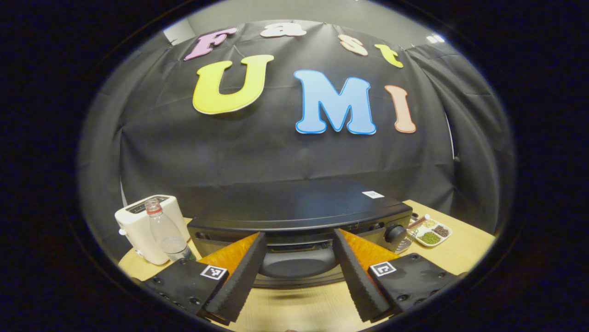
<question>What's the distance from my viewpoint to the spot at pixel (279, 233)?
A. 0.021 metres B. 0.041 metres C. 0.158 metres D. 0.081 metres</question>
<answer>C</answer>
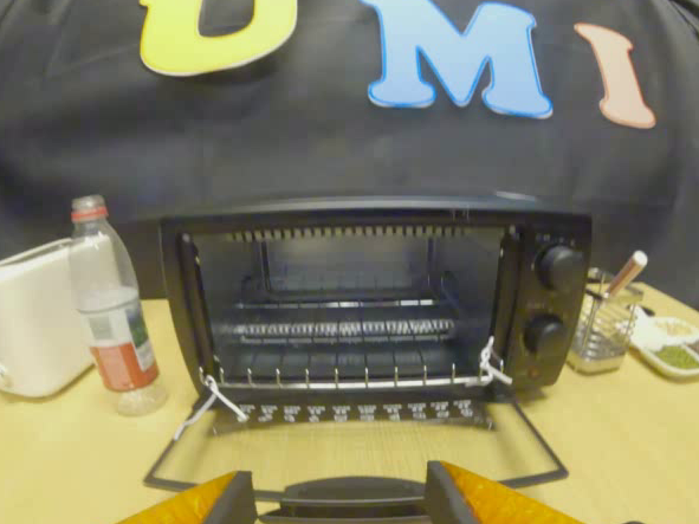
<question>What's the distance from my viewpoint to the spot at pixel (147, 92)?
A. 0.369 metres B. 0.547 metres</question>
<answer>B</answer>
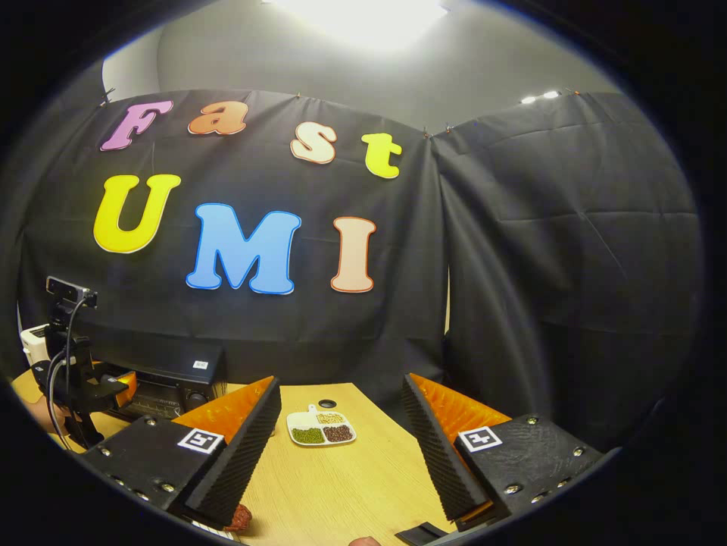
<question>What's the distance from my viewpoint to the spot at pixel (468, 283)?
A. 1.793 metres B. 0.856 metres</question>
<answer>B</answer>
